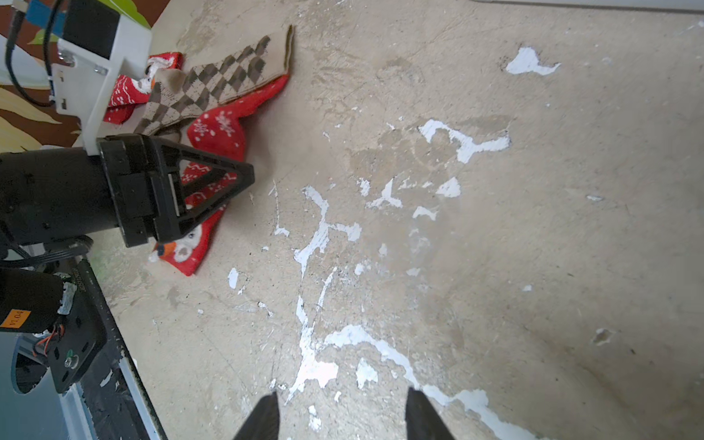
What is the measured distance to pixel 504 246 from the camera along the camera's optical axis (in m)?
0.188

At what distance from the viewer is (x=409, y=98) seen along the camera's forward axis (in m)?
0.253

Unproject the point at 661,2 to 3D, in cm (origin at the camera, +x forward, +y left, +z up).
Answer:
(19.2, -17.9, 11.6)

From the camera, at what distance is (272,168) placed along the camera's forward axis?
289 mm

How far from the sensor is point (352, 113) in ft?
0.891

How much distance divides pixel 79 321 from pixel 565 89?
486mm

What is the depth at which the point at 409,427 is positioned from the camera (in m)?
0.089

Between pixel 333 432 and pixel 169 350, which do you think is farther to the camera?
pixel 169 350

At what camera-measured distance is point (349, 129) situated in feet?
0.876

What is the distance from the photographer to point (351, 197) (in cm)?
24.3

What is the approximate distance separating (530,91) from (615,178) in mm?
74

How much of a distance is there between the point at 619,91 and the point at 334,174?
0.618 feet

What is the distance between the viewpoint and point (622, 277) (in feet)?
0.533

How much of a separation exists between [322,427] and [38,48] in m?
0.643

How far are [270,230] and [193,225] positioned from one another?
6.2cm

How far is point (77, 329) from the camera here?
312mm

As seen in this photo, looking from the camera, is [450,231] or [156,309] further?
[156,309]

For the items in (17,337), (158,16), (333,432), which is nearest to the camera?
(333,432)

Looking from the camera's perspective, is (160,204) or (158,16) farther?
(158,16)

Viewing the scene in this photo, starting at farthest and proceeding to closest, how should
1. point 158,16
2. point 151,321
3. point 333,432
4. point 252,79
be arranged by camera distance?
point 158,16
point 252,79
point 151,321
point 333,432

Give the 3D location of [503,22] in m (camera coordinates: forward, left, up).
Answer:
(0.242, -0.112, 0.137)

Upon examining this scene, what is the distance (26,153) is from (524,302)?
0.316 meters

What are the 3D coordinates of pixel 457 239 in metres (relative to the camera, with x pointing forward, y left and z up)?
(0.200, -0.068, -0.012)
